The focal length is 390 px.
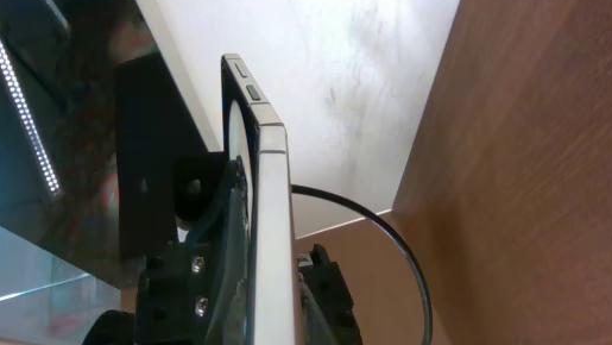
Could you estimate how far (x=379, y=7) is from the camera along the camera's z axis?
0.488m

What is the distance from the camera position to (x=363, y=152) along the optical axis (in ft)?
2.569

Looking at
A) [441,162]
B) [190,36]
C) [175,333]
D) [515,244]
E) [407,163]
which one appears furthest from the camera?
[407,163]

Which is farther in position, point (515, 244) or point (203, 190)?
point (515, 244)

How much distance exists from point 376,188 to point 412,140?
7.40 inches

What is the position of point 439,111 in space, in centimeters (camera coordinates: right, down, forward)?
(21.4, -10.0, 63.5)

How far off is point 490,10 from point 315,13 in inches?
7.94

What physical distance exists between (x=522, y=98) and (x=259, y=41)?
31.4 cm

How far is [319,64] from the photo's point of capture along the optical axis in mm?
546

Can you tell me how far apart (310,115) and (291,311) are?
0.577 meters

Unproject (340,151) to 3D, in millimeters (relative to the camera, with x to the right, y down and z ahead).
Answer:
(66, -41, 758)

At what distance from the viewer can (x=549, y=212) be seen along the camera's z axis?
1.478ft

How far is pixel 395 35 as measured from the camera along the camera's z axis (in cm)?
53.6

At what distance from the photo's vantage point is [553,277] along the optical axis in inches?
18.66

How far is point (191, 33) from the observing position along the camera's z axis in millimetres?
444

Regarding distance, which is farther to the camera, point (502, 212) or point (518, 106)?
point (502, 212)

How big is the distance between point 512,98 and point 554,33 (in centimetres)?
9.4

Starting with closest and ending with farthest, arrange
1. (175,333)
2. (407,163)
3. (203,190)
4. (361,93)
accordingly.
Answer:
(175,333), (203,190), (361,93), (407,163)

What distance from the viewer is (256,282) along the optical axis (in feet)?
0.253

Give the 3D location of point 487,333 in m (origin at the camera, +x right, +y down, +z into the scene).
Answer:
(0.304, 0.270, 0.676)

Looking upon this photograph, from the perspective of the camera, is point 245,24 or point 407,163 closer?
point 245,24

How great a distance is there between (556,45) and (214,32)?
0.360m

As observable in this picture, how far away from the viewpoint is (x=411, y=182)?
0.835 meters
